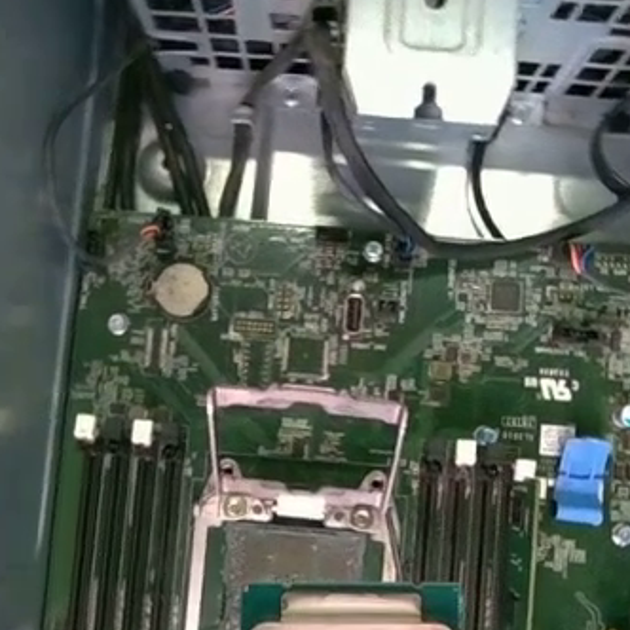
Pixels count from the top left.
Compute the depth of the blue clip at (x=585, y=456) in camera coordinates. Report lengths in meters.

Looks like 0.27 meters.

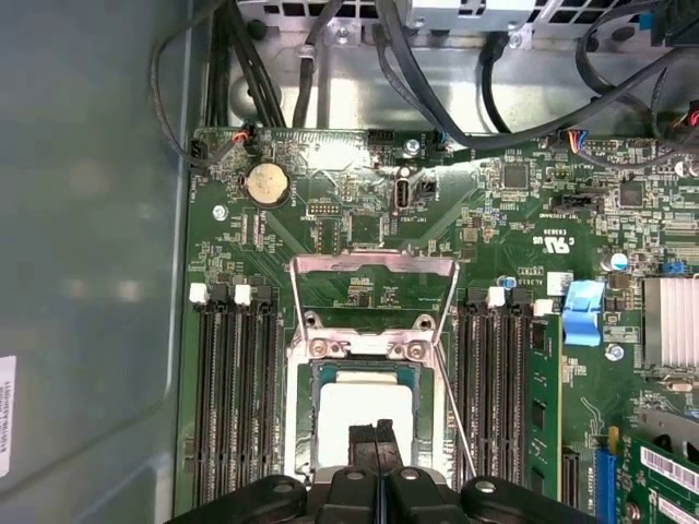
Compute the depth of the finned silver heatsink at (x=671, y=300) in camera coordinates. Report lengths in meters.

Looks like 0.20 meters.

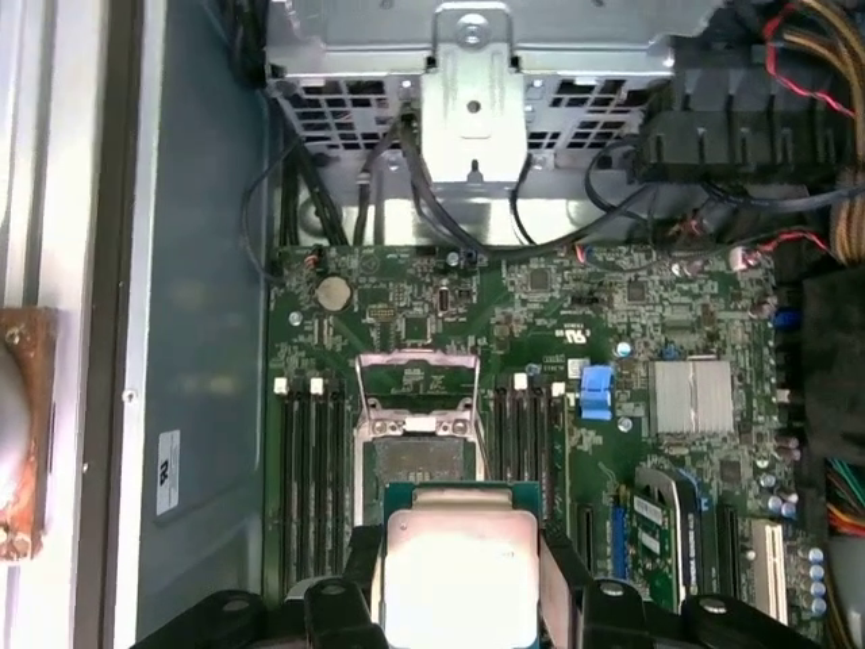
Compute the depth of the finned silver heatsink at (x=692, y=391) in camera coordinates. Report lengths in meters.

Looks like 0.31 meters.

